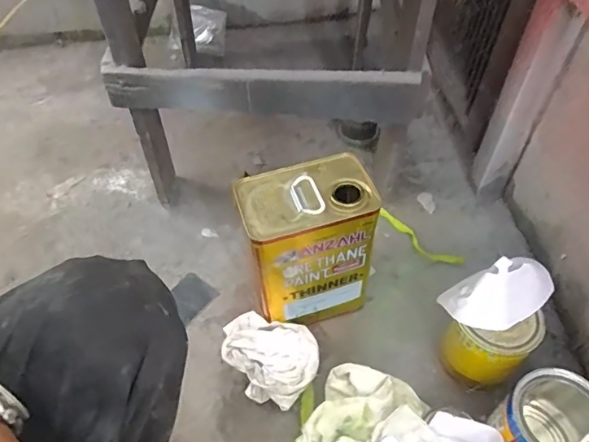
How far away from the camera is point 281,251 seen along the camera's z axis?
0.574 meters

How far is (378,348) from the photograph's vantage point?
2.445 ft

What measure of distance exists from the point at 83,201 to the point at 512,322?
82.6 cm

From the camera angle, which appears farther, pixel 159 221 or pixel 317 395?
pixel 159 221

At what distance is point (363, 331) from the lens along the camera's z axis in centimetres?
76.3

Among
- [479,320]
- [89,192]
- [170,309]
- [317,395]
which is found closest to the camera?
[170,309]

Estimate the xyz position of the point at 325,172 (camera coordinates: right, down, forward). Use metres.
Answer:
(0.040, -0.063, 0.612)

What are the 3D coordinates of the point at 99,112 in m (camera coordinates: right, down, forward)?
(-0.490, -0.273, 1.179)

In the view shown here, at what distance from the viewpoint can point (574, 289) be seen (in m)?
0.664

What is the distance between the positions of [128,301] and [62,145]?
907 millimetres

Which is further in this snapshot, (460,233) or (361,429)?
(460,233)

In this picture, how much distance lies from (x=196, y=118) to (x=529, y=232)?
720 mm

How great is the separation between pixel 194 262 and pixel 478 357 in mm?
497

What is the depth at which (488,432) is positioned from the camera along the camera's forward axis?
0.567 m

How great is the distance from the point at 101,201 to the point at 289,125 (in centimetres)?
44.0

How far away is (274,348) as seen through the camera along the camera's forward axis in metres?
0.678

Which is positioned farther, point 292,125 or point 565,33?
point 292,125

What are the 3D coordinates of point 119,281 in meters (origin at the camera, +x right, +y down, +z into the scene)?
(-0.122, 0.042, 0.328)

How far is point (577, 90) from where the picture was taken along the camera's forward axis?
2.094ft

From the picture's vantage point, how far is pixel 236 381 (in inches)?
27.33

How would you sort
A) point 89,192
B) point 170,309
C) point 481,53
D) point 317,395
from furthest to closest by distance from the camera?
point 89,192 → point 481,53 → point 317,395 → point 170,309

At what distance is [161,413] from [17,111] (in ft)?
3.532

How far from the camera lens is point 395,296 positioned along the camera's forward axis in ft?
2.537
